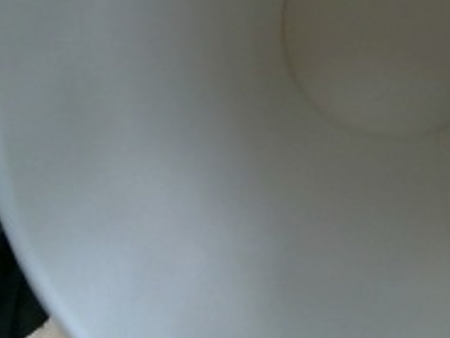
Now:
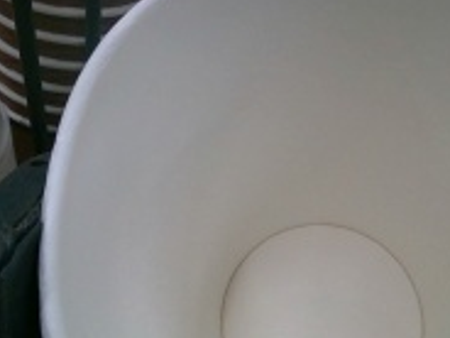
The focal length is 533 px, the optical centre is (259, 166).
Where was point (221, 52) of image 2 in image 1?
out of view
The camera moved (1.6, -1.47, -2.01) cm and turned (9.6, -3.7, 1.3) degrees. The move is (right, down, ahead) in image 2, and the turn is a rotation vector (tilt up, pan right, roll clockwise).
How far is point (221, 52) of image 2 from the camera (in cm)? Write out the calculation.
Match in image 1: out of view, so can't triangulate
Depth ≈ 9.1 cm
